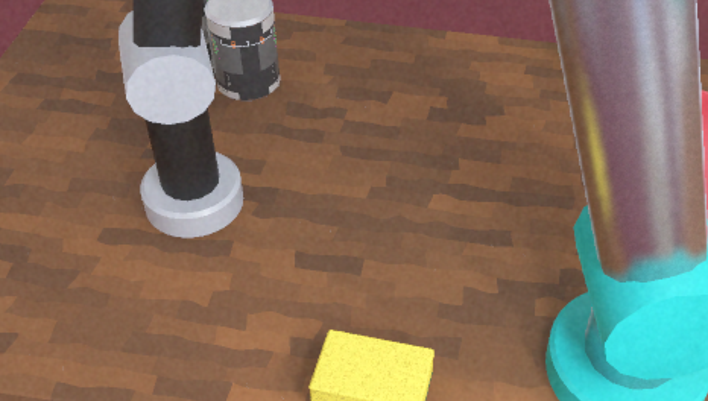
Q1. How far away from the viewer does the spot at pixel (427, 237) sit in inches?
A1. 36.2 inches

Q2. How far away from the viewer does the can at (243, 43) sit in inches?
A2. 39.7 inches

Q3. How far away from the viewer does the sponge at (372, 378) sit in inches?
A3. 30.2 inches

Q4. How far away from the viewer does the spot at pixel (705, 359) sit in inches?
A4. 27.2 inches

